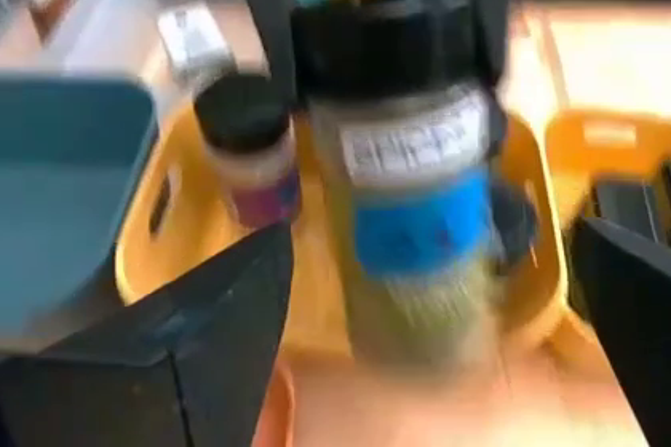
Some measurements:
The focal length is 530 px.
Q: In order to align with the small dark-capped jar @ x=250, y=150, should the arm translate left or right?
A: left
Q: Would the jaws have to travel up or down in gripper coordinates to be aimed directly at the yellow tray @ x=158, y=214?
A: To aim directly at the yellow tray @ x=158, y=214, the end effector must shift, in its own frame, down.
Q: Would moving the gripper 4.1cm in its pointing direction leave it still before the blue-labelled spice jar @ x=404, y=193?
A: no
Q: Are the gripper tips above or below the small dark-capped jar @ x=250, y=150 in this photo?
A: In the photo, the gripper tips are below the small dark-capped jar @ x=250, y=150.
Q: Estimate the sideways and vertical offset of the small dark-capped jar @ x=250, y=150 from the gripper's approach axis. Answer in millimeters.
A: It's 72mm left and 29mm down in the gripper's frame.
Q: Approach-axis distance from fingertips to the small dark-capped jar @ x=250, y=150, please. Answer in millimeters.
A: Around 142mm forward.
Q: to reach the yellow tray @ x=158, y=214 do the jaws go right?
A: no
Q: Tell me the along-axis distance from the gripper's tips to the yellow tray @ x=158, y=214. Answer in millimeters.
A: 145mm ahead.
